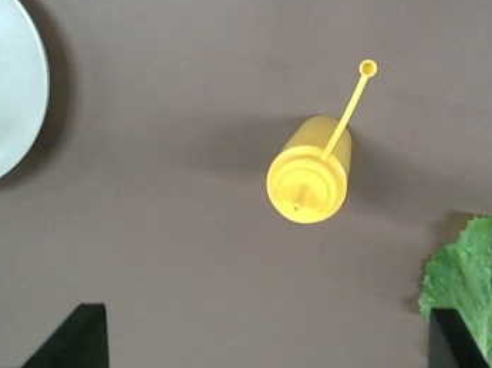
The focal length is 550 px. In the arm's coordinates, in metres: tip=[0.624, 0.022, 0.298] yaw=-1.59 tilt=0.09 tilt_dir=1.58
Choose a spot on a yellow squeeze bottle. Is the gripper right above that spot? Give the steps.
Yellow squeeze bottle: at (307, 175)
Spot straight below the gripper: (310, 195)
Gap right in the image: about -0.001 m
Gap up in the image: about 0.011 m
Image right, in the arm's axes = (cos(yaw), sin(yaw)) = (cos(-1.59), sin(-1.59)) = (-0.019, -1.000)
Image up, in the arm's axes = (-sin(yaw), cos(yaw)) = (1.000, -0.019)
Move = gap right * image right + gap up * image up = -0.001 * (-0.019, -1.000) + 0.011 * (1.000, -0.019) = (0.011, 0.001) m
Goal = tip + move = (0.624, 0.022) + (0.011, 0.001) = (0.635, 0.023) m
Distance to move = sqrt(0.011^2 + 0.001^2) = 0.011 m
Lined up (within 0.02 m)? 0.011 < 0.02, so yes
